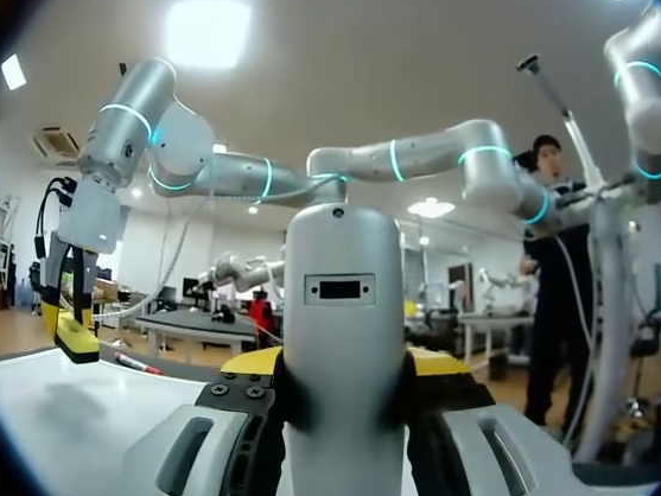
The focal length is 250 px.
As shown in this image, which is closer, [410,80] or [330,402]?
[330,402]

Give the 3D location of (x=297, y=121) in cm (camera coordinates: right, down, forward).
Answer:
(-35.7, -128.2, 232.2)

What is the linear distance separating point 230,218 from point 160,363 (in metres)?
4.679

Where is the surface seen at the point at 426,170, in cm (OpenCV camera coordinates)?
(21.2, -17.3, 51.1)

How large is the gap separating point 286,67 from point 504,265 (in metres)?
4.286

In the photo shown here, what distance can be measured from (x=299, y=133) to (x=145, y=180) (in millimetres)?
2886

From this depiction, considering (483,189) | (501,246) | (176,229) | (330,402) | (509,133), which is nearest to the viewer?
(330,402)

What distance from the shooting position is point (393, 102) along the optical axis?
1.988 metres

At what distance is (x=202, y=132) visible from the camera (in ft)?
1.045

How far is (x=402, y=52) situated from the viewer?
1.429 meters

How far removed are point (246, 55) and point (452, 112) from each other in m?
1.937

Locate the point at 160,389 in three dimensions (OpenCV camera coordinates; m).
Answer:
(-0.270, 0.220, 0.280)

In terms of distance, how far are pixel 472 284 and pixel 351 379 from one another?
5.282 m

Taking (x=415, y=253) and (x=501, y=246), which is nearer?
(x=501, y=246)

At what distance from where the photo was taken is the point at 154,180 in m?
0.341

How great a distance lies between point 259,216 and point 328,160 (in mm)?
4259

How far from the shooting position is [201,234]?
442.5 centimetres

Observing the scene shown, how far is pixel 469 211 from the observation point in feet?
13.294

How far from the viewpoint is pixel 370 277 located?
0.277 ft

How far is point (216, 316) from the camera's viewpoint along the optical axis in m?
1.627

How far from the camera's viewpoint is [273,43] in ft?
4.591

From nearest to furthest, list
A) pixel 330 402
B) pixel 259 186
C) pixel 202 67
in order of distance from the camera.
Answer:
1. pixel 330 402
2. pixel 259 186
3. pixel 202 67
